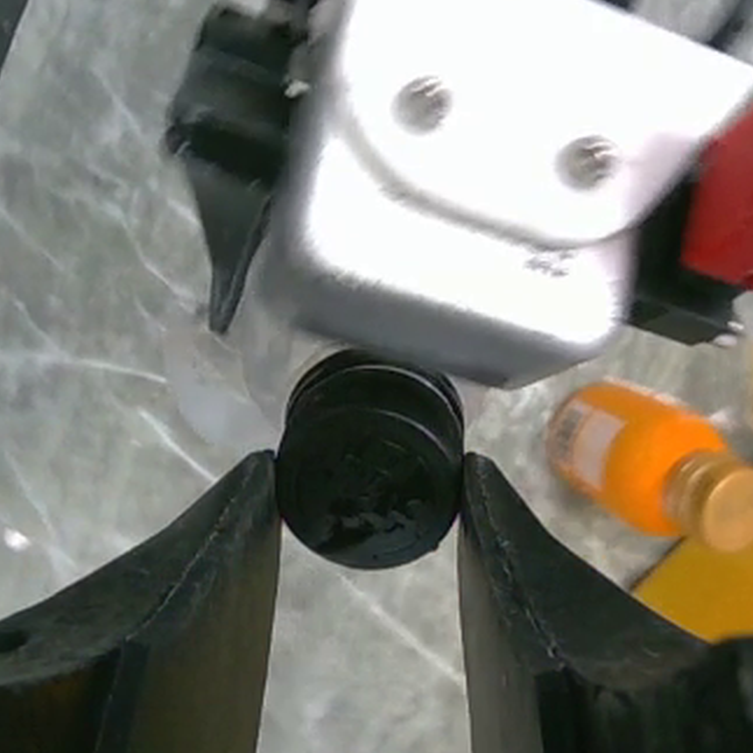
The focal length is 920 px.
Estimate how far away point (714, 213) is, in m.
0.10
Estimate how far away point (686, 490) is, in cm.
40.4
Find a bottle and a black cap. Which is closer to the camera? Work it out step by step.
Bottle: at (649, 460), depth ≈ 42.3 cm
Black cap: at (374, 427), depth ≈ 13.9 cm
Compare the depths: 13.9 < 42.3
Answer: black cap
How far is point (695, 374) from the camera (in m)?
0.52
